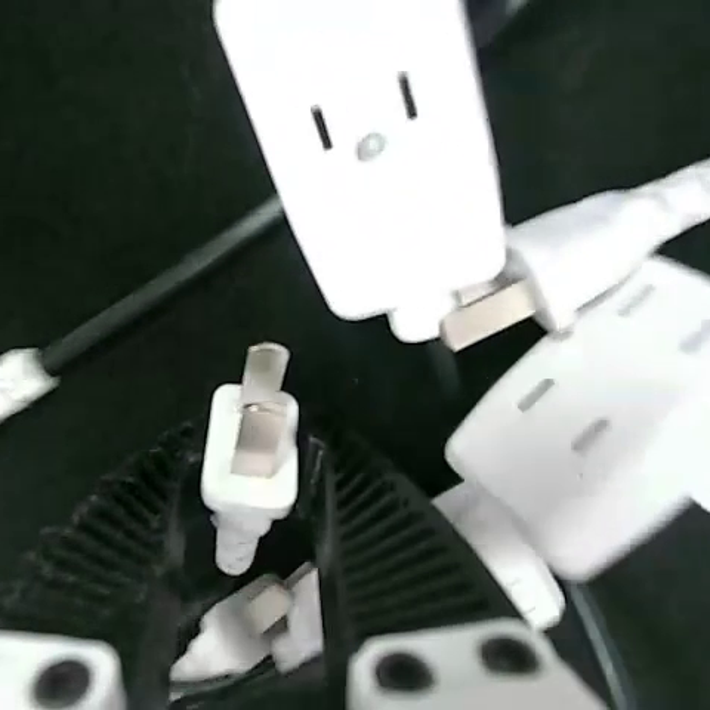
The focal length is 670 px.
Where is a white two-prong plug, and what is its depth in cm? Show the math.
Position in the image: (250, 457)
Edges: (204, 459), (296, 459)
Size in pixels = 296 - 204 = 92 px
Real size: about 1.6 cm
Depth = focal length * real size / size in pixels = 670 * 1.6 / 92 = 11.7 cm
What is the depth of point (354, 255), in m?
0.10
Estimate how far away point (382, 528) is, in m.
0.10
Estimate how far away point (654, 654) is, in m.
0.15
